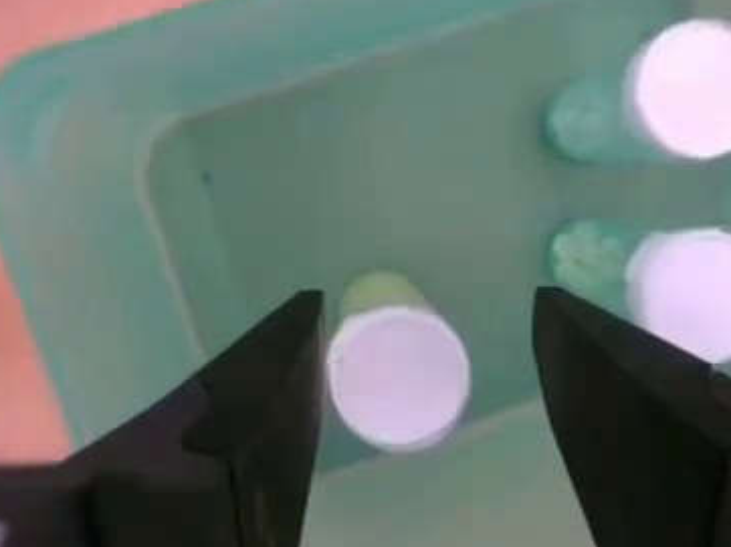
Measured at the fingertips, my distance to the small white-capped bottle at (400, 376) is 1.1 cm.
